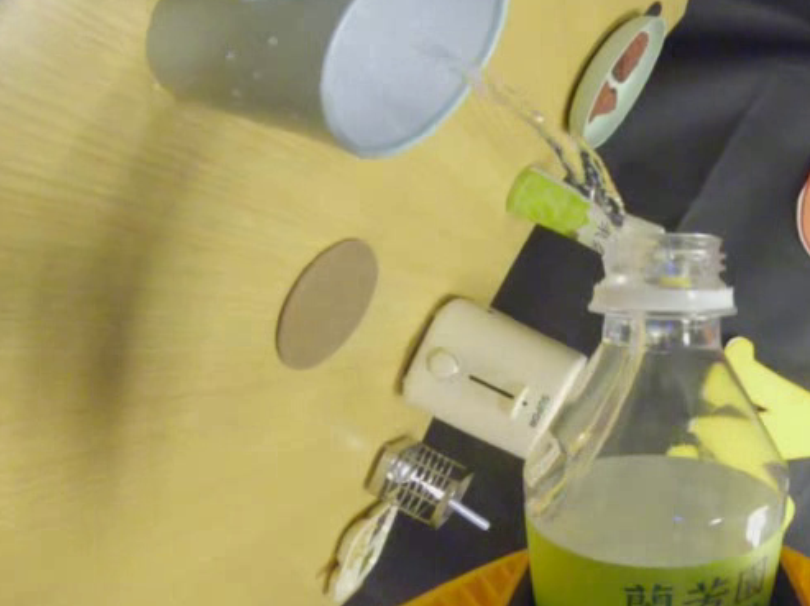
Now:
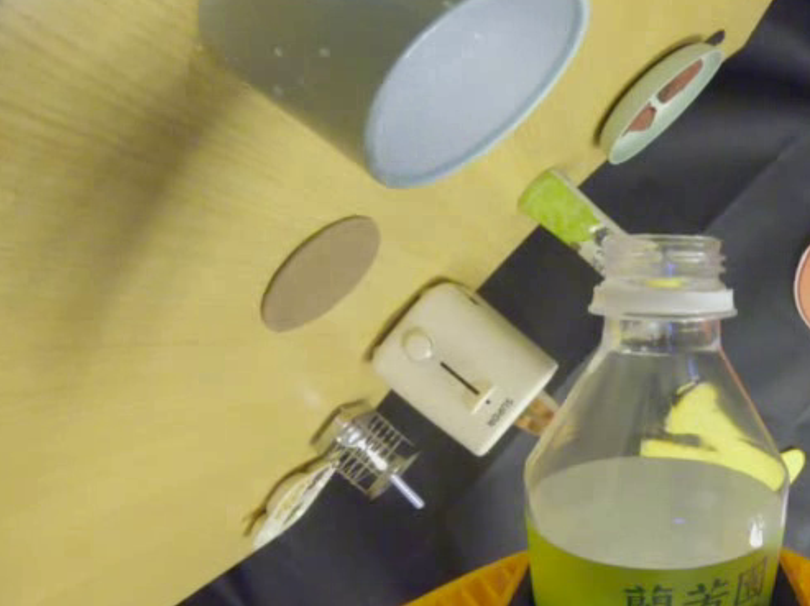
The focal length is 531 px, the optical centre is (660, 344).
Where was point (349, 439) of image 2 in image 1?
[400, 474]
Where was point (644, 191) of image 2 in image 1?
[627, 173]
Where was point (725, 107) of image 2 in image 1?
[683, 75]
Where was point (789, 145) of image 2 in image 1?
[753, 96]
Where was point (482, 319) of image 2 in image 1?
[500, 327]
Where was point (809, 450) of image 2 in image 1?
out of view
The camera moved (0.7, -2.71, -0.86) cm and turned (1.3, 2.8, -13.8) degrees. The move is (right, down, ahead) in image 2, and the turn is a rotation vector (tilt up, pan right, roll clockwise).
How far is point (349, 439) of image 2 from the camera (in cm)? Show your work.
Same point in image 1: (400, 474)
Lens distortion: too large to triangulate
Estimated depth ≈ 53.7 cm
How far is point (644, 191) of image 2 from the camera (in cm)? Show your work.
Same point in image 1: (627, 173)
Lens distortion: too large to triangulate
Estimated depth ≈ 75.5 cm
